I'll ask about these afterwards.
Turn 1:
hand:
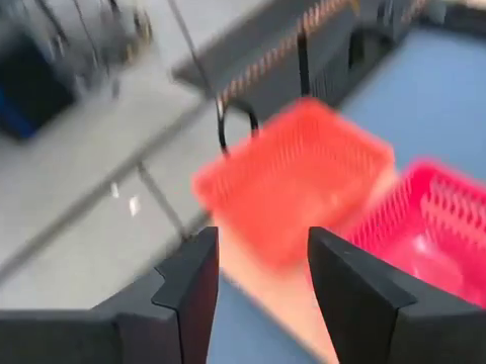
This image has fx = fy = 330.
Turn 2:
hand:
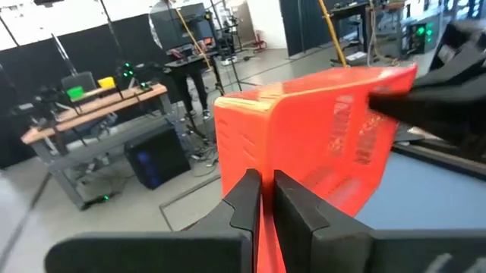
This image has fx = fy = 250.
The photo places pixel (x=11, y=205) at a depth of 276 centimeters.
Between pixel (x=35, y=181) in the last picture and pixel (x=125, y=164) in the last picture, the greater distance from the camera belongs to pixel (x=35, y=181) in the last picture.
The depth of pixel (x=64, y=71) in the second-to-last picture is 208 centimeters.
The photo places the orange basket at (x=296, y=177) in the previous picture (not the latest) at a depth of 36 centimeters.
